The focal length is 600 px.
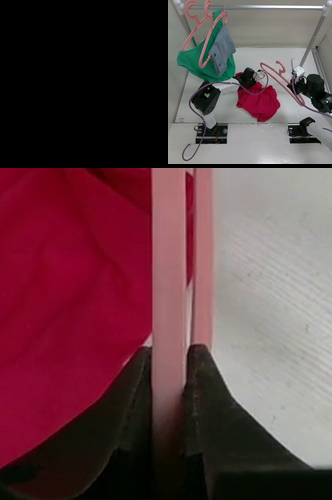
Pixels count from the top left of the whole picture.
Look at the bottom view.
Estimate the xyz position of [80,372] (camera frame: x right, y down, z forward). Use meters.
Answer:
(-0.049, 0.021, 0.351)

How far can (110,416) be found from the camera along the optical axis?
0.323 feet

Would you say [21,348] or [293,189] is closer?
[21,348]

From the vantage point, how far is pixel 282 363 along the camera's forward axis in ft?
1.25

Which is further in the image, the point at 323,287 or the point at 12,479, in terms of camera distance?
the point at 323,287

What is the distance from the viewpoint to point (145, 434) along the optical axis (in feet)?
0.32

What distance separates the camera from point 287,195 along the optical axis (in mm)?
393

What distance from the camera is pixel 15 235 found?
1.200ft

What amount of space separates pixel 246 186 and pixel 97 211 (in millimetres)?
103

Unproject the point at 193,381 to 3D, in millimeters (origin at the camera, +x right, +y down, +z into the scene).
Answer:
(5, 9, 115)

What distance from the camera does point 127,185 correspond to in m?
0.38

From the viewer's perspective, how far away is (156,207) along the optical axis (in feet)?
0.40

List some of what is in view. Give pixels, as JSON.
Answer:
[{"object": "hanger bar", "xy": [171, 217]}]

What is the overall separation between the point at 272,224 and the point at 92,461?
0.33m

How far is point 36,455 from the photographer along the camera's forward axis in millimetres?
85

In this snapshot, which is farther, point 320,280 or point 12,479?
point 320,280

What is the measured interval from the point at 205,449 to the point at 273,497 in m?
0.05
